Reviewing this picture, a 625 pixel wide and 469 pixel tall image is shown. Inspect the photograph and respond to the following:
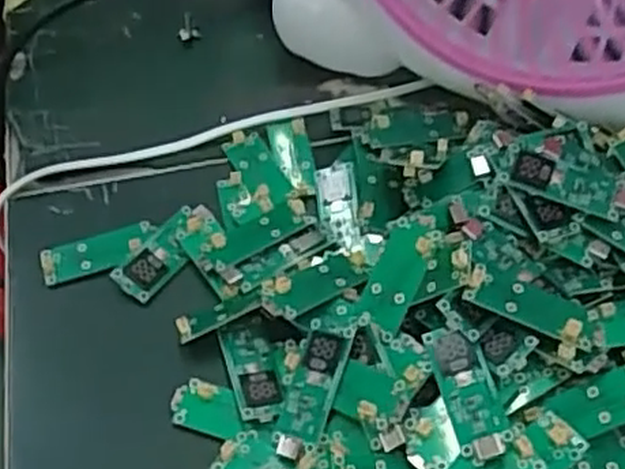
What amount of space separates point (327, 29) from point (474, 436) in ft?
0.713

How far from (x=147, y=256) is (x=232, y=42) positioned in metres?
0.150

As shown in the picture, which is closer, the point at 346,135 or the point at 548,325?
the point at 548,325

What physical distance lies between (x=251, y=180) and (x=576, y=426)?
180 mm

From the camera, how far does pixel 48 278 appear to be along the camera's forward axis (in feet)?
1.158

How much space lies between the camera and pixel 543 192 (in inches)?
12.33

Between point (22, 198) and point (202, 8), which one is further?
point (202, 8)

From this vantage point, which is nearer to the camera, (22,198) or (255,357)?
(255,357)

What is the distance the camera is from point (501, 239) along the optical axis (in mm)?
311

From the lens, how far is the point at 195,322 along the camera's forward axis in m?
0.330

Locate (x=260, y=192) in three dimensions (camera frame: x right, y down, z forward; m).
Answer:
(-0.023, -0.019, 0.369)

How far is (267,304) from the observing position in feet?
1.026

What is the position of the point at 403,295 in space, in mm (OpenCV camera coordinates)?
(34, 23, 309)

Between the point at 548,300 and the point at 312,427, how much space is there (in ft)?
0.316

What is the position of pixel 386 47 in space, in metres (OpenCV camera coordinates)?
(0.036, -0.090, 0.398)

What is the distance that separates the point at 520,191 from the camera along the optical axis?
1.035ft

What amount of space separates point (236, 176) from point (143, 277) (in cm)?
6.8

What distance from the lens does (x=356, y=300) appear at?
12.60 inches

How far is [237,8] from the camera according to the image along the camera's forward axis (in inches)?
17.92

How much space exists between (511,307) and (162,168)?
18.4cm

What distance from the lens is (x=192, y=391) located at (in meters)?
0.311

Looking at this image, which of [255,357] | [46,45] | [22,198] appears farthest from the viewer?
[46,45]

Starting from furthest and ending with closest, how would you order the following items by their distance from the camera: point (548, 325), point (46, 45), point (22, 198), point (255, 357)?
point (46, 45), point (22, 198), point (255, 357), point (548, 325)
